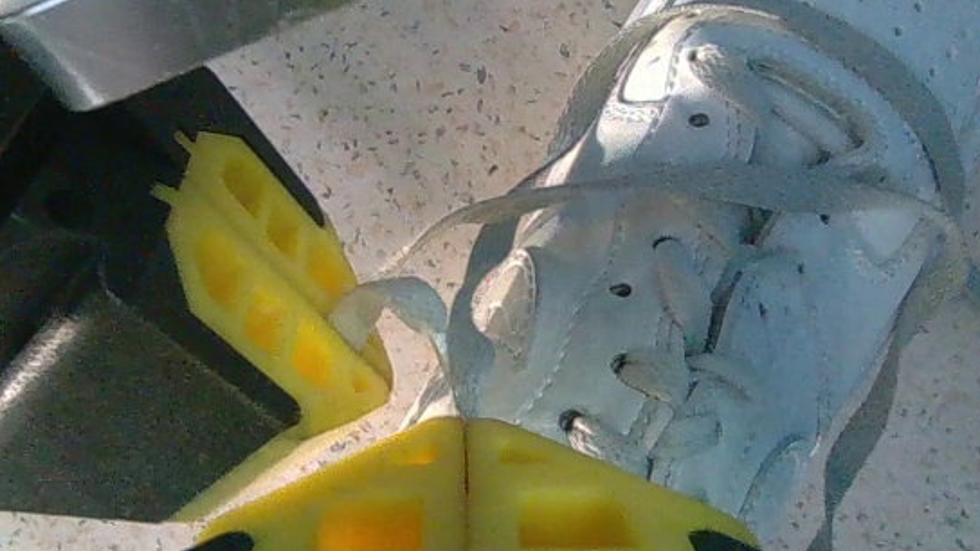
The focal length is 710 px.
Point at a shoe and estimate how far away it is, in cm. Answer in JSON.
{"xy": [694, 290], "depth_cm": 12.1}
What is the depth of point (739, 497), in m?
0.123
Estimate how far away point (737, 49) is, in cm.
14.1
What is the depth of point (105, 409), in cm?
9.2
